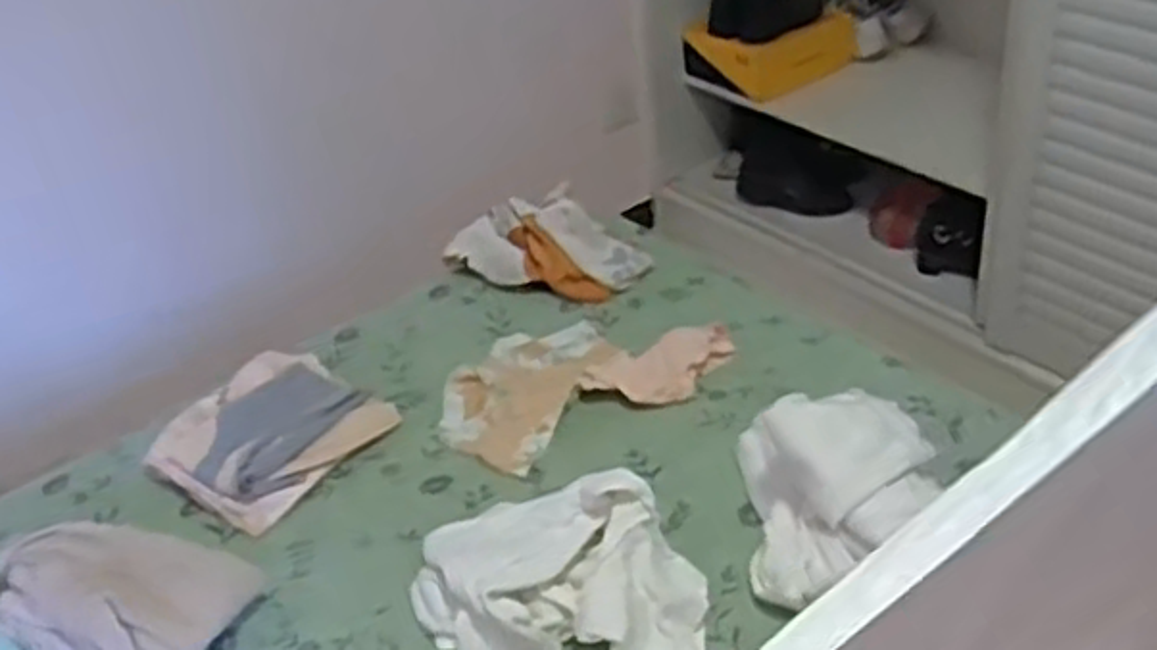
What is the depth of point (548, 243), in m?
1.77
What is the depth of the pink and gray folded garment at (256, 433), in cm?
154.5
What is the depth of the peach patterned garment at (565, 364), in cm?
158.4
